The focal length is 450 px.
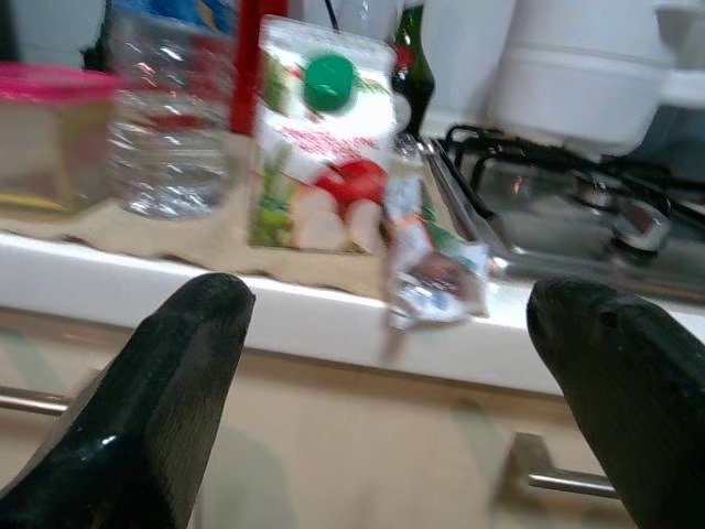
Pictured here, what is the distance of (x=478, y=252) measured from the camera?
0.203 metres

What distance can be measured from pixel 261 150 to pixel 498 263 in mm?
138

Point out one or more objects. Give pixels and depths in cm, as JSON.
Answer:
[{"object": "carton", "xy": [320, 148], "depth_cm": 21.1}]

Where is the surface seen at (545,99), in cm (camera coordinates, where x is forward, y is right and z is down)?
(47.7, 20.8, -17.0)

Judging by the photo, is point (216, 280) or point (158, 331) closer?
point (158, 331)

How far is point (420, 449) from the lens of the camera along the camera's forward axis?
9.84 inches

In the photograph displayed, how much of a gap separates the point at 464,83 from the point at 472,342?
1.837 ft

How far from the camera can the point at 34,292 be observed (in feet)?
0.695

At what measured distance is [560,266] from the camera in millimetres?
246

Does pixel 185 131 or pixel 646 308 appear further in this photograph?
pixel 185 131

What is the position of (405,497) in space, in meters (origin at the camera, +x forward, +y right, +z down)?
(0.268, 0.032, 0.148)

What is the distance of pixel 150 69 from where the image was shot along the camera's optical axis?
0.223 meters

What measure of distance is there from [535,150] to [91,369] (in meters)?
0.477

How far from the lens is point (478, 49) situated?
2.110 feet

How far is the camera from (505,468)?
9.88 inches

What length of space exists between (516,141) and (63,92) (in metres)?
0.456

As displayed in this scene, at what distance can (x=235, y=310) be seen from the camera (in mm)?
89
